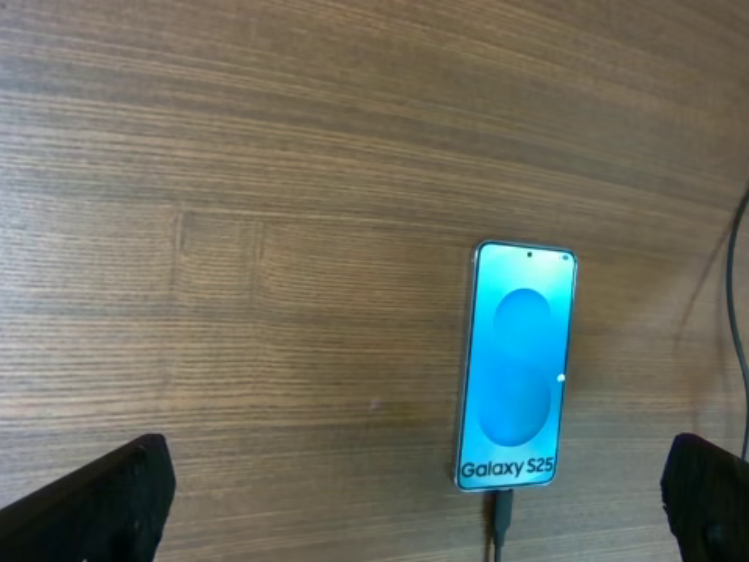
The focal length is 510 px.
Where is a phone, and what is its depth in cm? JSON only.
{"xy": [523, 273], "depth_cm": 30.1}
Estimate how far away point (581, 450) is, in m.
0.34
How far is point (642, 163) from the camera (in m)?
0.34
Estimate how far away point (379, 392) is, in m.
0.28
